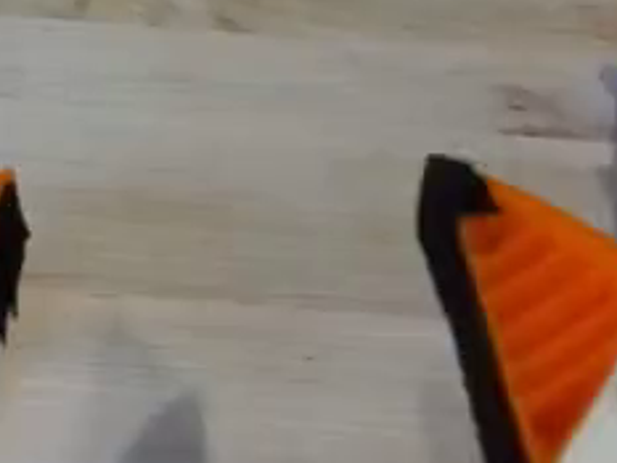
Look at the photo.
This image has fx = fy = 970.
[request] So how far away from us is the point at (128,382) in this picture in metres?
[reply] Roughly 0.407m
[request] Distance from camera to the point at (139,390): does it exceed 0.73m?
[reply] No
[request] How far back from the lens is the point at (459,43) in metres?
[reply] Roughly 0.487m
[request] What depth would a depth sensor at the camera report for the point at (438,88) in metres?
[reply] Roughly 0.476m
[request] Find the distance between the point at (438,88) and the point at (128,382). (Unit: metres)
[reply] Roughly 0.203m
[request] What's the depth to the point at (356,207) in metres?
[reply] Roughly 0.448m
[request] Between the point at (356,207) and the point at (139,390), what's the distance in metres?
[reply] Roughly 0.127m
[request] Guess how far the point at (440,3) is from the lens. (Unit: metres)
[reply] Roughly 0.494m
